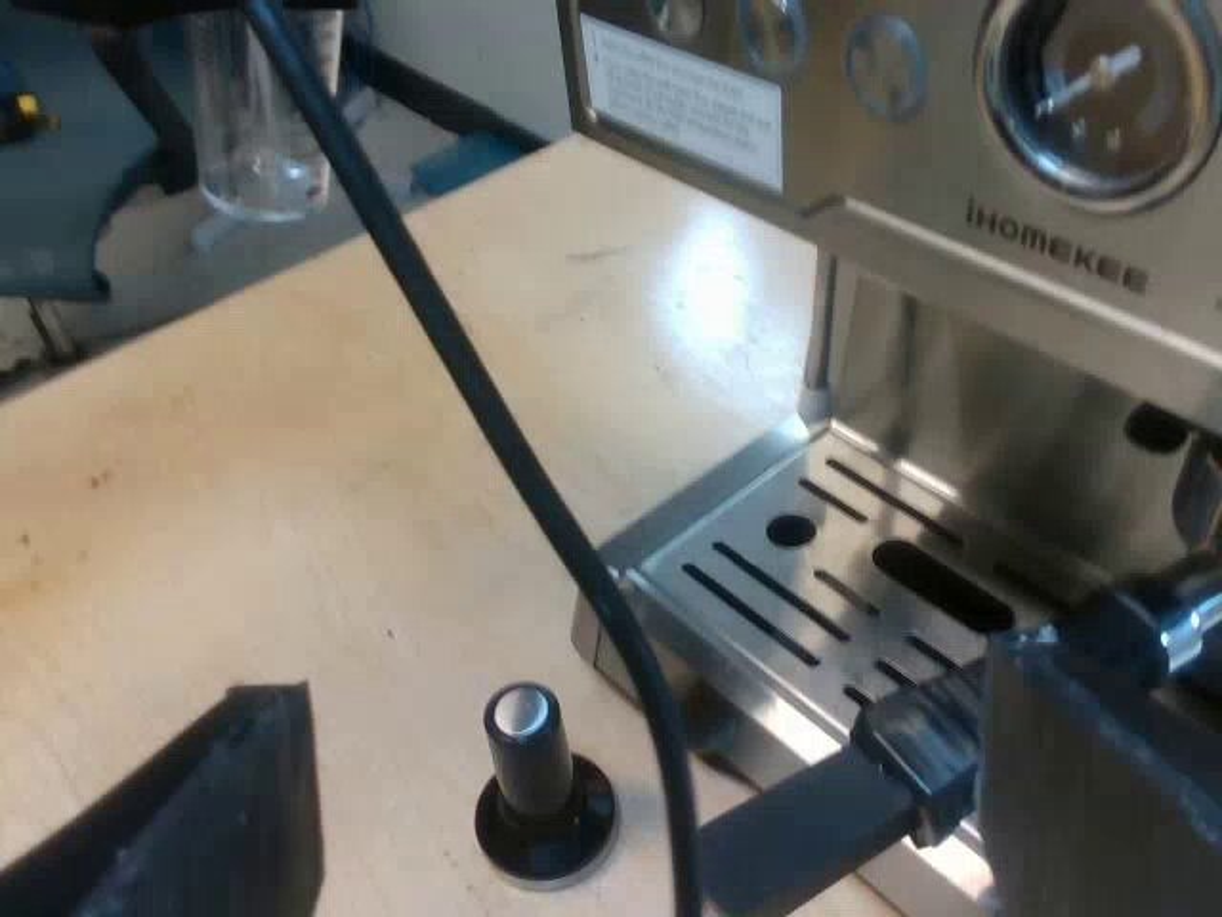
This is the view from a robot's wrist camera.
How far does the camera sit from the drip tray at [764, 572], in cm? ~42.3 centimeters
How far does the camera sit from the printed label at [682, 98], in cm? ~27.2 centimeters
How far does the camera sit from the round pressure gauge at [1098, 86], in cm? ~19.2 centimeters
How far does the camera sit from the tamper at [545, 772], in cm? ~37.9 centimeters
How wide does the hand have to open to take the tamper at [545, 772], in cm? ~4.4 centimeters
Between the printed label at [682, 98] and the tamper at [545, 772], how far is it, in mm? ~216 millimeters
